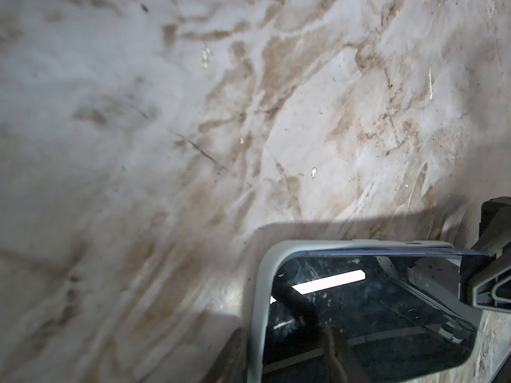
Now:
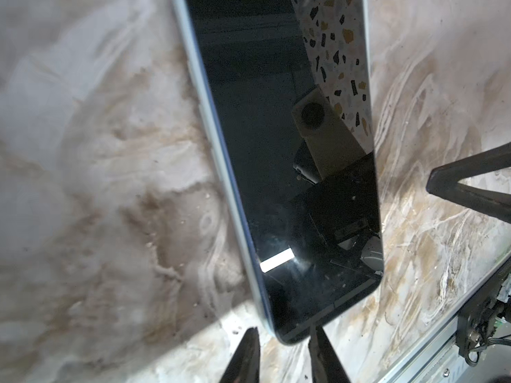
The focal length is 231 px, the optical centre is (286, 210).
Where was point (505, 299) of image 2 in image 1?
out of view
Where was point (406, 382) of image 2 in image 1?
out of view
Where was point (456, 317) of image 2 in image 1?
out of view
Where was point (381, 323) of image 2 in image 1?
out of view
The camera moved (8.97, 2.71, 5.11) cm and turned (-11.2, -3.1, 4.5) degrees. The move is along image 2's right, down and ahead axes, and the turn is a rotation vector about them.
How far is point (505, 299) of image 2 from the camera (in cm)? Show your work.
Match in image 1: out of view, so can't triangulate
Depth by eye ≈ 27.9 cm
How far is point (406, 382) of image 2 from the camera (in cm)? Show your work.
Match in image 1: out of view, so can't triangulate
Depth by eye ≈ 22.5 cm
